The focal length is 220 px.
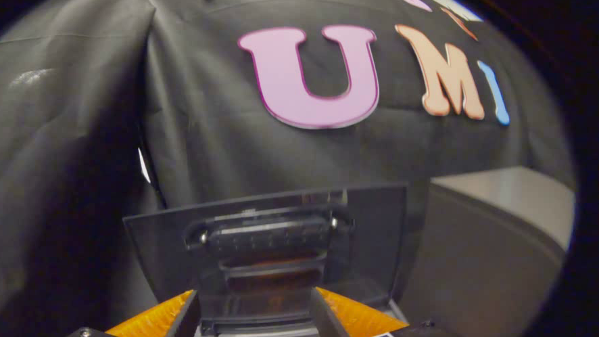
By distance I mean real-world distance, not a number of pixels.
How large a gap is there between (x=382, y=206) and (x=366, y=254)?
7.2 centimetres

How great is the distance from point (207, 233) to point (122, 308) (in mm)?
291

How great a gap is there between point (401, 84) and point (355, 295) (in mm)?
523

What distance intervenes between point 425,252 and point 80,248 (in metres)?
0.516

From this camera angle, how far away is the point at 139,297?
266mm

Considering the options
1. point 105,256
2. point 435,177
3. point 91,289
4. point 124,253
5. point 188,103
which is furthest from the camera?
point 435,177

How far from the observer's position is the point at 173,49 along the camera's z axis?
410 millimetres

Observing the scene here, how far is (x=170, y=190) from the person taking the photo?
42.7cm

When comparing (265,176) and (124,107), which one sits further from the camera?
(265,176)

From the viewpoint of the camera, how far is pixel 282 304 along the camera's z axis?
0.239m

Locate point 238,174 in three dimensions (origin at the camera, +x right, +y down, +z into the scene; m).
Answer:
(-0.140, 0.013, 0.497)

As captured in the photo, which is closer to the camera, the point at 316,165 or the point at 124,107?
the point at 124,107

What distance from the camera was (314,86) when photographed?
1.566ft

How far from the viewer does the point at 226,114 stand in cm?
47.7

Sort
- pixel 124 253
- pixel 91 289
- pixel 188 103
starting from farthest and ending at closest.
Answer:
1. pixel 188 103
2. pixel 124 253
3. pixel 91 289

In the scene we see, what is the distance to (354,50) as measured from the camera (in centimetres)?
44.7

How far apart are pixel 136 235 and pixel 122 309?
230 mm

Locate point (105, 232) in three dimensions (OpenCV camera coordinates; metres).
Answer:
(-0.321, 0.108, 0.249)

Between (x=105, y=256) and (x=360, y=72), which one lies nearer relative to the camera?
(x=105, y=256)

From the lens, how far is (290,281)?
236 mm

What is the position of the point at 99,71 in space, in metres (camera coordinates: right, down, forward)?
(-0.311, -0.219, 0.221)

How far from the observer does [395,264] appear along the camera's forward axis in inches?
10.02

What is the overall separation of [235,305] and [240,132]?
1.311 ft
